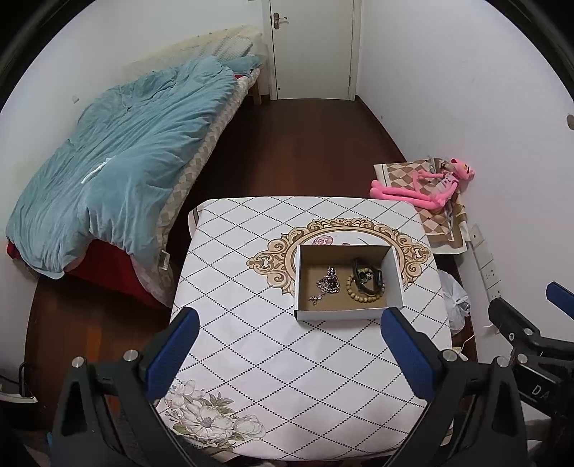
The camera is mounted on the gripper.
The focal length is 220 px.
Is it the patterned table at column 258, row 345 or the point at column 154, row 212 that's closer to the camera?
Answer:
patterned table at column 258, row 345
Depth estimate for the point at column 306, row 351, please. Give it in millimetres.
Answer:
348
which one closer to camera, the black watch at column 370, row 277 or the white cardboard box at column 344, row 313?
Answer:
white cardboard box
How far does the pink plush toy at column 427, row 187 lie from the point of view of this shot (millimetres)?
Answer:
869
